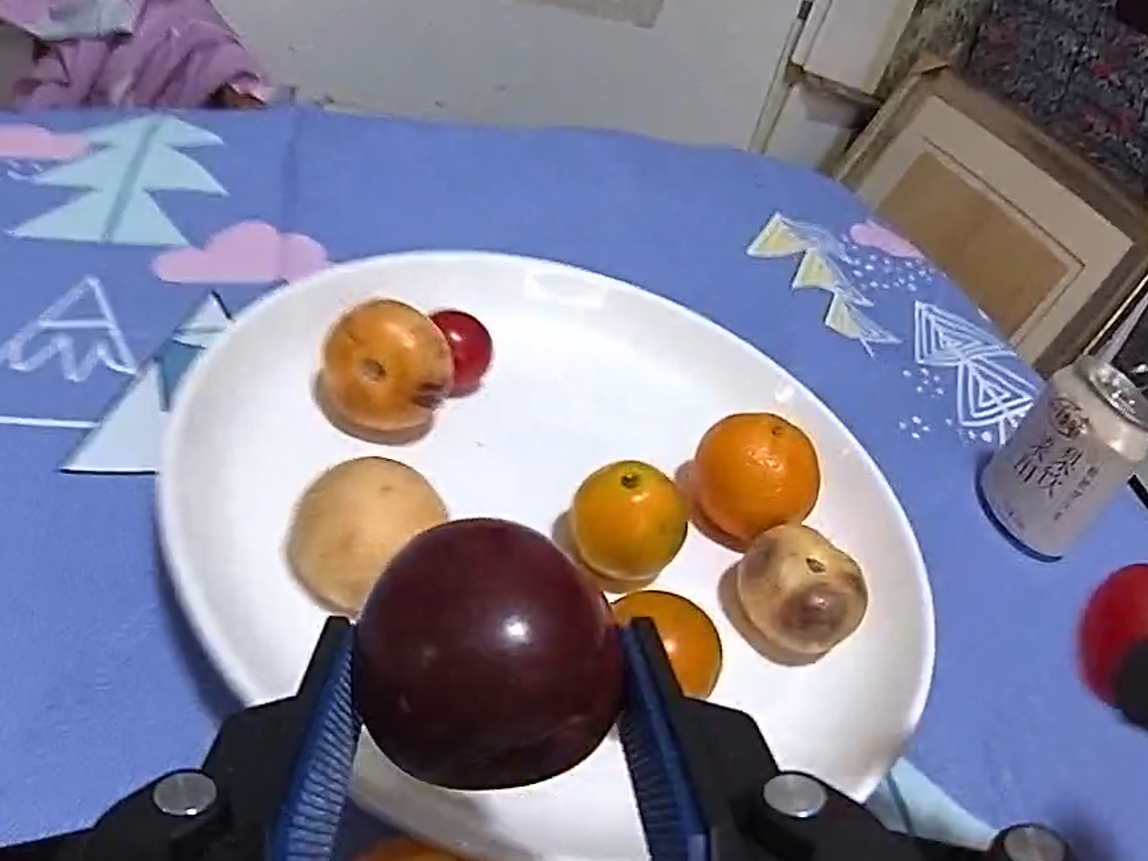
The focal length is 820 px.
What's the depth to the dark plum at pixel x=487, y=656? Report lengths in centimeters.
~10.1 centimeters
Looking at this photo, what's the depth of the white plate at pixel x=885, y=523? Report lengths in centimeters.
~28.0 centimeters
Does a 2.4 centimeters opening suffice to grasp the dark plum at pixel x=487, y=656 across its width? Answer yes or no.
no
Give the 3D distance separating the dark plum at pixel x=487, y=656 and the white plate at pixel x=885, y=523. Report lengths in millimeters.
~234 millimeters
